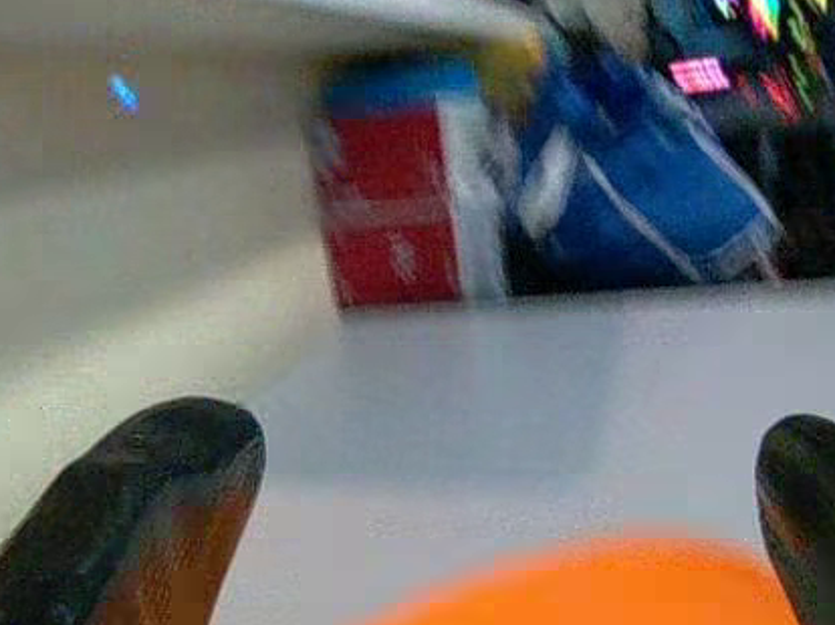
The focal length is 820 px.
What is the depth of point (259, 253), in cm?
77.0
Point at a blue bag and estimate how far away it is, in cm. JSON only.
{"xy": [634, 196], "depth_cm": 84.9}
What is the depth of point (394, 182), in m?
0.848
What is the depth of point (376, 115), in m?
0.835
